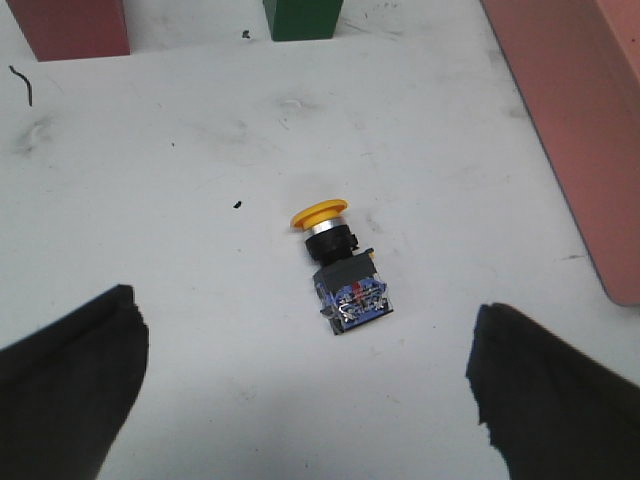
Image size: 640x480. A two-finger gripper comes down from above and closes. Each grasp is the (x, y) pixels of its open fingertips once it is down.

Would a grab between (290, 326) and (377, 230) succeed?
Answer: Yes

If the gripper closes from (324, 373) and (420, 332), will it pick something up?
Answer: No

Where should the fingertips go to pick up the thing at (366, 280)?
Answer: [[294, 286], [381, 254]]

